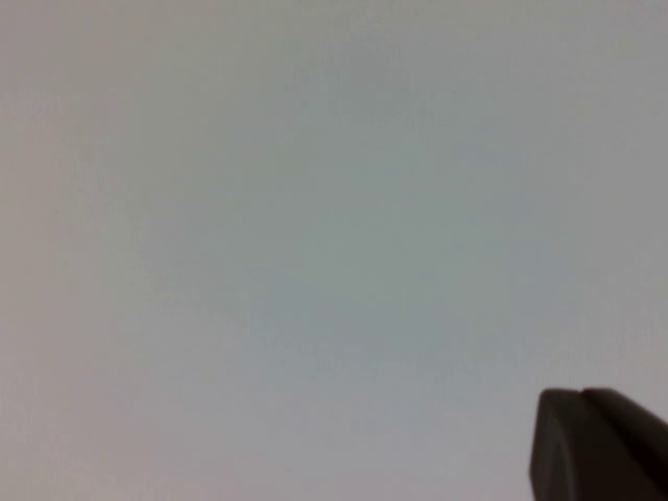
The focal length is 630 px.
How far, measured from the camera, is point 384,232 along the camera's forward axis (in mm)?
443

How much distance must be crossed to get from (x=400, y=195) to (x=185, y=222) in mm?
157

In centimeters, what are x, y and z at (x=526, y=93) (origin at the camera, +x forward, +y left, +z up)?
(41.7, -13.2, 10.8)

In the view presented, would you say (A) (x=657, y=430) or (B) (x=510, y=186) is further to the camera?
(B) (x=510, y=186)

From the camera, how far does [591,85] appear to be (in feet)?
1.35

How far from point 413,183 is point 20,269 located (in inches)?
11.88

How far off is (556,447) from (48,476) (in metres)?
0.50

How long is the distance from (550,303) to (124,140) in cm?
32.2

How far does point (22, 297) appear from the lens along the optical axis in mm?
485

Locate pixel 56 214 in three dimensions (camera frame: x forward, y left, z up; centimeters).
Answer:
(47.2, 19.9, 3.2)

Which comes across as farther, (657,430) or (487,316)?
(487,316)

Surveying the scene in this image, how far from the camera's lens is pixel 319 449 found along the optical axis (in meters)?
0.48

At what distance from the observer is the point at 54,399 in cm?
49.7

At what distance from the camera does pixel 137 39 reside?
0.44 m

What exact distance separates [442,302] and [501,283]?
43mm

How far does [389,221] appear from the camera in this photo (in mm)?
441

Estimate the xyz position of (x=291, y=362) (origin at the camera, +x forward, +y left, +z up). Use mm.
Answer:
(468, 25, -78)

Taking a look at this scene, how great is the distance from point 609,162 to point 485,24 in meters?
0.12

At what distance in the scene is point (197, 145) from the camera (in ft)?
1.47

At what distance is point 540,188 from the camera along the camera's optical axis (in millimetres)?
426

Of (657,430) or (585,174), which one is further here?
(585,174)
